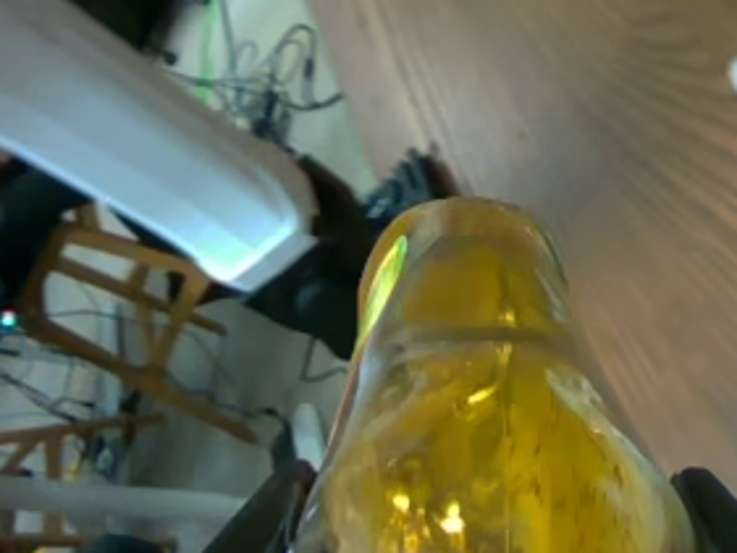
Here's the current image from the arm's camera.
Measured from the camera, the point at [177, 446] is 2.69 metres away.
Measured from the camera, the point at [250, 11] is 3.07 metres away.
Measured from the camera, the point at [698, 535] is 0.08 metres away.
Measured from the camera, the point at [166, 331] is 2.40 metres away.
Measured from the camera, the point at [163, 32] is 3.68 metres away.
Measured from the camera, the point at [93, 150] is 0.38 metres away.
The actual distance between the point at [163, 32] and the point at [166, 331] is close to 1.77 metres.
